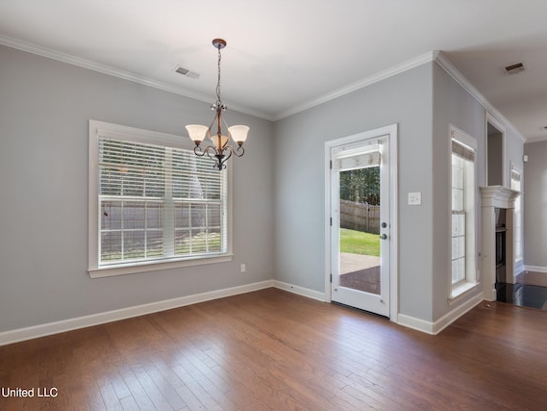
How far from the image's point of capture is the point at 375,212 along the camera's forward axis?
11.5 feet

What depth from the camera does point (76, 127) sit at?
3.15m

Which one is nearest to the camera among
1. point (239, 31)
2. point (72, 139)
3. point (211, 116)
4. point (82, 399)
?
point (82, 399)

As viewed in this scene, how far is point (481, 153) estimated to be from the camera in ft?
13.1

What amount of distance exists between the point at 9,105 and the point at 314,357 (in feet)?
12.1

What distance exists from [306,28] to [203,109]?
200cm

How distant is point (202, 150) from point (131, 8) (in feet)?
6.26

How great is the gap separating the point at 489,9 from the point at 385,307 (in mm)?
2996

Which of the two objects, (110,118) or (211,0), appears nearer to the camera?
(211,0)

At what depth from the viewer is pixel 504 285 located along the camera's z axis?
188 inches

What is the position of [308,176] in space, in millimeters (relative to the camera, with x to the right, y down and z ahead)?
(528, -436, 4330)

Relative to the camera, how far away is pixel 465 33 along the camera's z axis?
260 centimetres

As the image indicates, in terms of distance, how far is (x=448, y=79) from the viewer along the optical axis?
10.6 feet

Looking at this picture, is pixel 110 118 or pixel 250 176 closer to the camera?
pixel 110 118

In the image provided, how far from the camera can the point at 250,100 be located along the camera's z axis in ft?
14.0

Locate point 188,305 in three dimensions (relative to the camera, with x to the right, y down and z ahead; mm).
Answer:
(-1124, 1334, 3881)

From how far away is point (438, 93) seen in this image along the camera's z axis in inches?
120

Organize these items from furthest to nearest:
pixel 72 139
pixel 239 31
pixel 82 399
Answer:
pixel 72 139, pixel 239 31, pixel 82 399

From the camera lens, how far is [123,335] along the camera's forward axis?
2967mm

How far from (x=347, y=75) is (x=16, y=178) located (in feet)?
12.0

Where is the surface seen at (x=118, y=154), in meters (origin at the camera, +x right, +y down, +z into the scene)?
(-1.80, -0.60, 3.42)

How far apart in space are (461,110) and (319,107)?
1.81 meters
